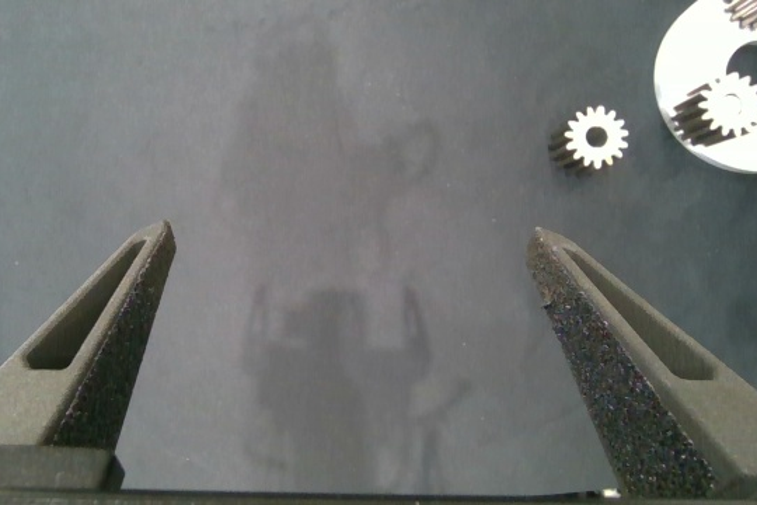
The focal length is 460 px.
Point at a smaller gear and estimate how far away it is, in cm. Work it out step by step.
Position in the image: (588, 145)
Endpoints: (570, 121), (610, 164)
Span in pixels = √((610 − 570)² + (164 − 121)²) = 59 px
Physical span ≈ 4.0 cm
Distance from the camera = focal length × physical span ÷ span in pixels = 460 × 4.0 ÷ 59 = 31.2 cm
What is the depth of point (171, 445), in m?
0.334
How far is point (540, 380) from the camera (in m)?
0.326
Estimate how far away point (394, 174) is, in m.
0.338
